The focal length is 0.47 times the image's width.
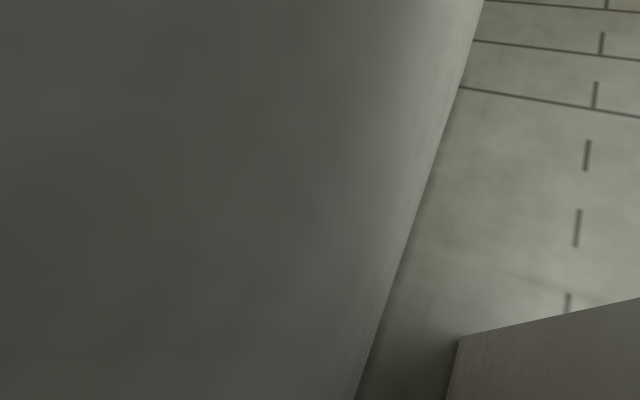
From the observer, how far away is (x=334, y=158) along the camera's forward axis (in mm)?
142

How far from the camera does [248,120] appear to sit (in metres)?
0.07

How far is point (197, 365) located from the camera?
8.7 centimetres

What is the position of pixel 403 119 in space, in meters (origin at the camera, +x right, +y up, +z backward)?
(0.078, 0.076, -0.294)

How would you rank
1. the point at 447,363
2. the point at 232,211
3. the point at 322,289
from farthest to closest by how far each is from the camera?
the point at 447,363, the point at 322,289, the point at 232,211

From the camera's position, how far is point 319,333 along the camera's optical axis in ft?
0.75

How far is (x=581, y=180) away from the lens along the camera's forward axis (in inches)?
58.26

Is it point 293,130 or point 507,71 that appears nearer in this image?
point 293,130

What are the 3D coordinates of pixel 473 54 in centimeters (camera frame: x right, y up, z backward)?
(94.5, 89.6, -193.0)

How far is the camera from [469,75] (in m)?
1.86

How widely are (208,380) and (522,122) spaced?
6.498 ft

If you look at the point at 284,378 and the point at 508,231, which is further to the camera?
the point at 508,231

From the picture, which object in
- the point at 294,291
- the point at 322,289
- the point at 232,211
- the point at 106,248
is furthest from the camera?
the point at 322,289

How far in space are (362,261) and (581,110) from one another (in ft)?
6.36

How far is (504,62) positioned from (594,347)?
1881 millimetres

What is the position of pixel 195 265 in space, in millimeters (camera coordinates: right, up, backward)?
(-29, -15, -73)

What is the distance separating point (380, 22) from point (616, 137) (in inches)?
79.21

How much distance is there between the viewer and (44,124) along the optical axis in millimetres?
38

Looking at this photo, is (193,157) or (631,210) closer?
(193,157)

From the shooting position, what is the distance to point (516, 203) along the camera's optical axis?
4.873 feet

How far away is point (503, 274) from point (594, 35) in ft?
5.22

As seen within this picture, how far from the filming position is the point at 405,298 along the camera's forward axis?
4.549 feet

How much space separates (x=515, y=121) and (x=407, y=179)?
150.8cm
